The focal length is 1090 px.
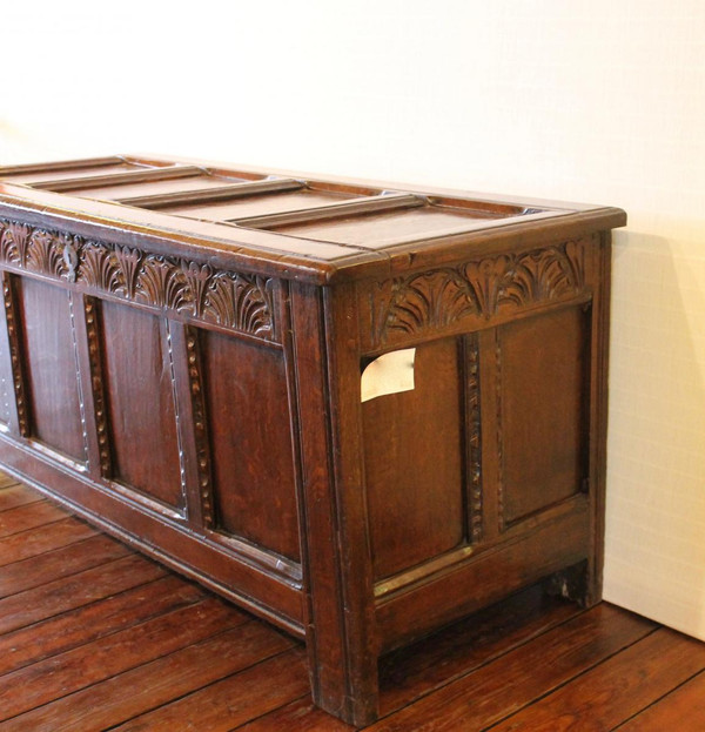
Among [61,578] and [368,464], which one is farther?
[61,578]

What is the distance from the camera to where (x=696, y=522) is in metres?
2.34

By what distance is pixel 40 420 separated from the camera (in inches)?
117

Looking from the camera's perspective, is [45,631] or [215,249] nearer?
[215,249]

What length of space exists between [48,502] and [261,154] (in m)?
1.23

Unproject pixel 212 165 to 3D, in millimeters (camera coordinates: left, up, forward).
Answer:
(416, 595, 3213)

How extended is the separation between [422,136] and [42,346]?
3.67ft

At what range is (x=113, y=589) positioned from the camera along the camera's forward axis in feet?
8.82

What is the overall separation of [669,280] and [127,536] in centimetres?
143

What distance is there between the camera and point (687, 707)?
2115mm

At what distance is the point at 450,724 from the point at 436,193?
119 cm

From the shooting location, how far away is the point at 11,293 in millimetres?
2865

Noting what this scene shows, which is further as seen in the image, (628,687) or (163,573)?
(163,573)

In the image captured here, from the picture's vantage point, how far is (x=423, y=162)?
278cm

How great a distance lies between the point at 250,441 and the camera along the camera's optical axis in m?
2.21

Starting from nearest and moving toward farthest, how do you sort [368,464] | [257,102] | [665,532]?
[368,464]
[665,532]
[257,102]

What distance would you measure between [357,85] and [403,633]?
4.92ft

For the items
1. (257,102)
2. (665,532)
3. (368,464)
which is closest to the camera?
(368,464)

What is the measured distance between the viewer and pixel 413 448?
2.10m

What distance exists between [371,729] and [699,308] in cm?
107

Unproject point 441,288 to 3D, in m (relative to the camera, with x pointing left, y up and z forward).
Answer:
(-0.17, 0.14, 2.03)

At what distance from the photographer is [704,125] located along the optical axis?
2137 millimetres

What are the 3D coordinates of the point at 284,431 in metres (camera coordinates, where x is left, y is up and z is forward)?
(0.13, -0.13, 2.11)
